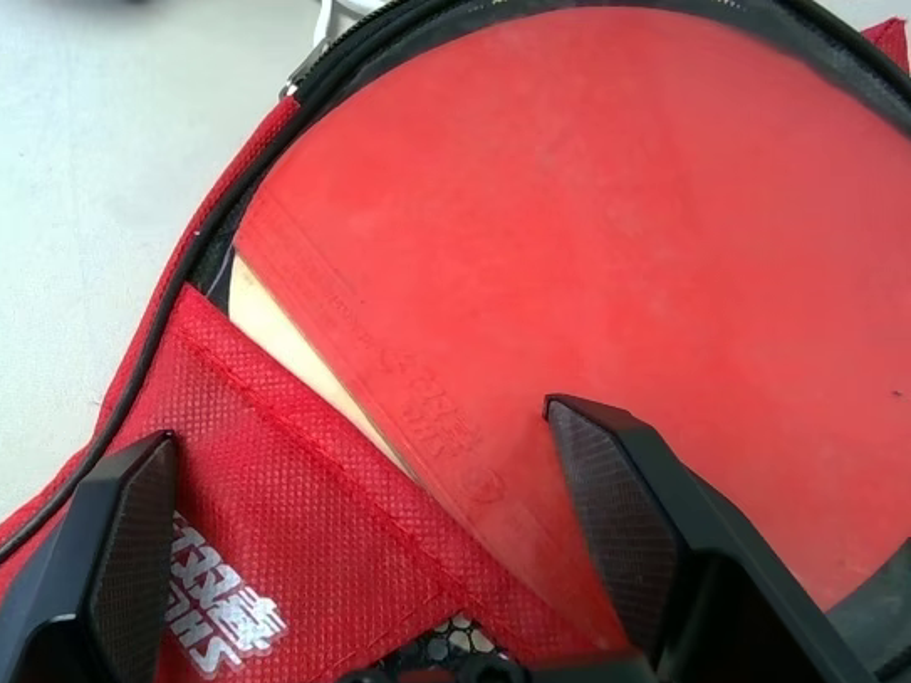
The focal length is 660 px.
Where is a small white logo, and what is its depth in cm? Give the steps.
Position in the image: (217, 594)
Endpoints: (175, 637), (235, 571)
Size in pixels = √((235 - 175)² + (637 - 571)²) = 89 px
Real size ≈ 1.4 cm
Depth = focal length · real size / size in pixels = 660 · 1.4 / 89 = 10.4 cm
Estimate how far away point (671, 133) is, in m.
0.136
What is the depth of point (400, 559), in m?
0.112
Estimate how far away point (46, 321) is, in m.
0.150
